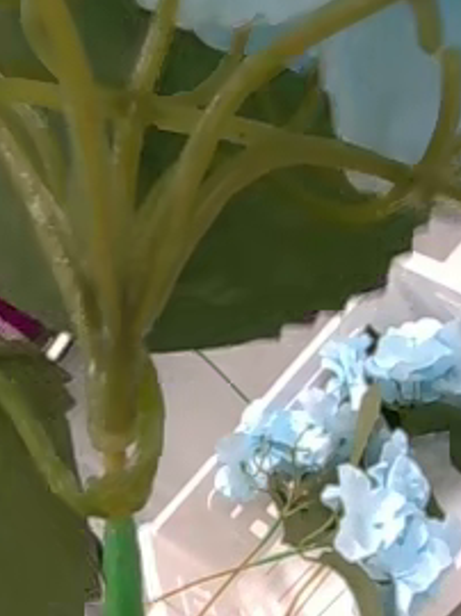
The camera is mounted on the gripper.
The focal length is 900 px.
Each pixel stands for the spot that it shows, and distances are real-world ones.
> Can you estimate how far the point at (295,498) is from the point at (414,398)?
It comes to 0.132 metres.
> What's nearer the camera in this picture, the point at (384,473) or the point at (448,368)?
Going with the point at (384,473).
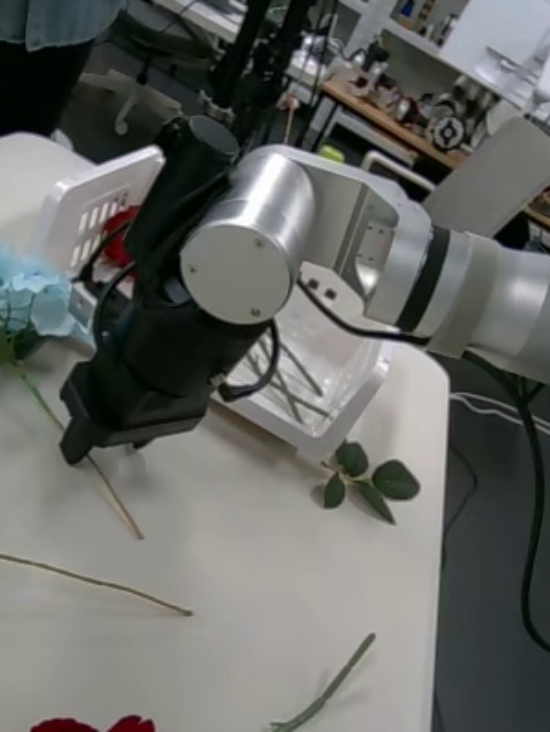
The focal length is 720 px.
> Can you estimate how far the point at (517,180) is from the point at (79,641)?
It comes to 1.806 metres.
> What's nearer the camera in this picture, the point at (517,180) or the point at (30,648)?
Going with the point at (30,648).
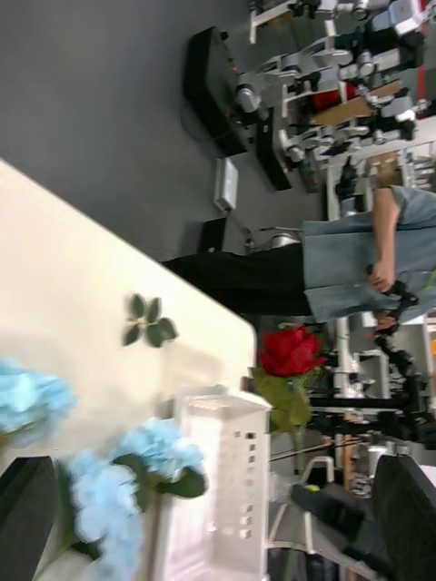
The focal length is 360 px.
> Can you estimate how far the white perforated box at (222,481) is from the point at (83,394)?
It comes to 0.471 metres.
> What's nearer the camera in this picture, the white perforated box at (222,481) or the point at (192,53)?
Going with the white perforated box at (222,481).
